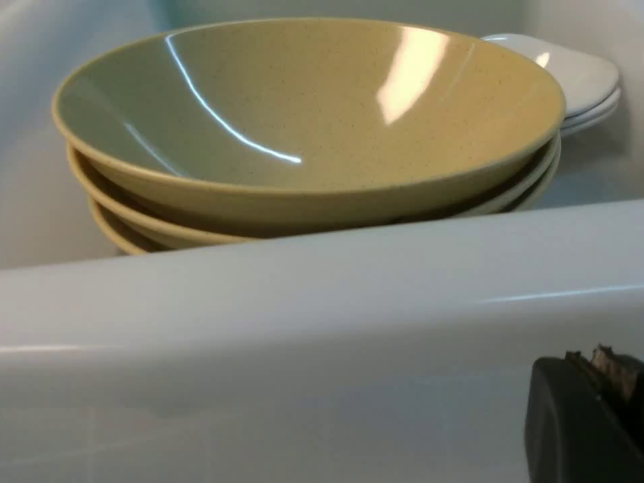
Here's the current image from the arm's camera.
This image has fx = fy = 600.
Depth estimate for the point at x=349, y=333, please. Say it as you would aloud.

thirteen centimetres

What's the depth of the point at x=7, y=23 in this frame? Say it as you would aloud.

thirty centimetres

Please report the distance between the lens and the point at x=391, y=243. Say it as you would aloud.

fourteen centimetres

How far does the point at x=612, y=192 lie from the point of view of this shot? Say it as you would aloud.

thirty-eight centimetres

From where this photo was taken, how far away is the point at x=596, y=369? Say it as you would aloud.

eleven centimetres

How far off is the point at x=197, y=343 from whoever took this picture? Say it as you would aloud.

thirteen centimetres

I need the actual distance from the point at x=596, y=369 to the point at x=7, y=23, not the on-screen one. Say it as you would aloud.

thirty-one centimetres

What is the depth value of the point at x=316, y=184? Say it as you would aloud.

thirty-four centimetres

